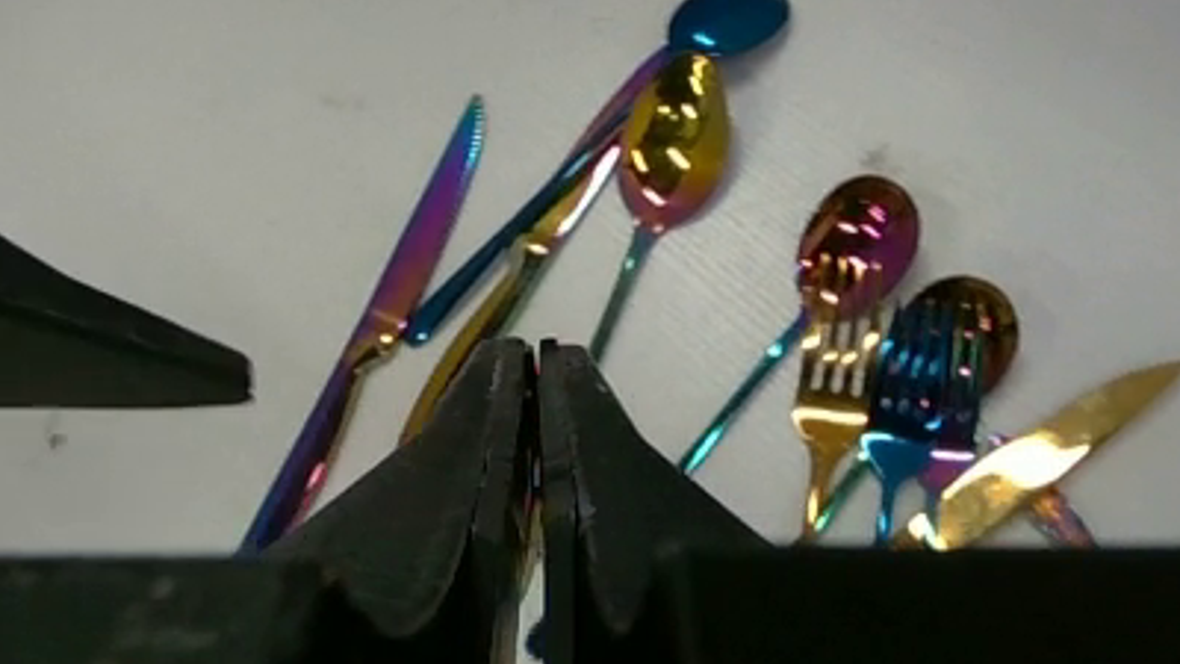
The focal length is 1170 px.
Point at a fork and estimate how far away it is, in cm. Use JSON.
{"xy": [924, 388], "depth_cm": 38.9}
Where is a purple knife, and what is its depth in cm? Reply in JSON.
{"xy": [426, 237], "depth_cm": 47.7}
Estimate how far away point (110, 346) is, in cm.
19.3
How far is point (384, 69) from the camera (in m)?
0.517
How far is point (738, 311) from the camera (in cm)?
43.0
